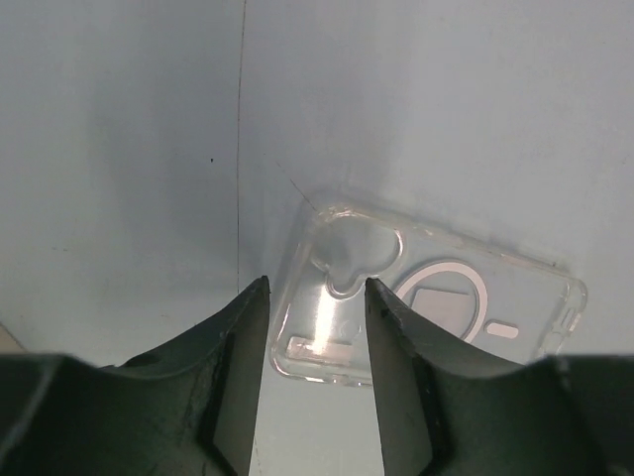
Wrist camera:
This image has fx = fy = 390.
**Question:** Estimate the distance from the camera to the spot at pixel [183, 261]. (Unit: mm) Return JSON.
**Answer:** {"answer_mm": 141}

**Question:** Please determine how far apart the spot at pixel [183, 261] and the spot at pixel [45, 112] are. (Unit: mm) Return JSON.
**Answer:** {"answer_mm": 62}

**Question:** How far is the spot at pixel [45, 112] from where the picture was taken (mm)? Return JSON.
**Answer:** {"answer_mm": 116}

